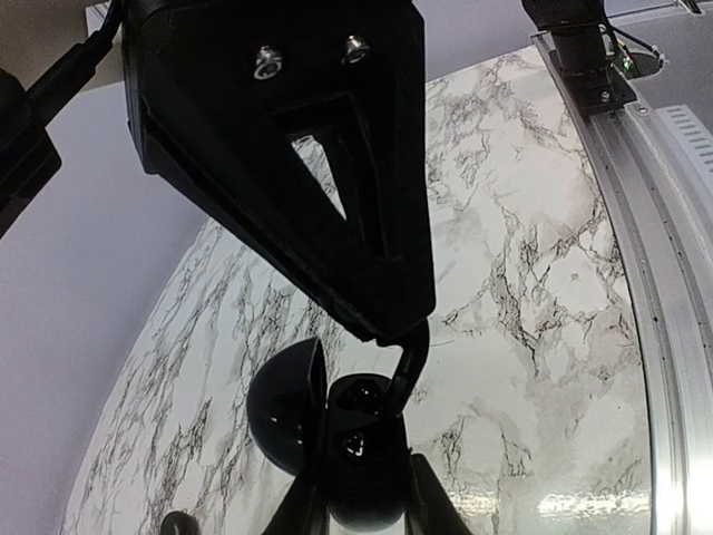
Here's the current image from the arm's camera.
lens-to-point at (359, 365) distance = 28.8 centimeters
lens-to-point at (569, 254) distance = 24.2 centimeters
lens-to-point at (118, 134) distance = 63.2 centimeters
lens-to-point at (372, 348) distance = 29.1 centimeters
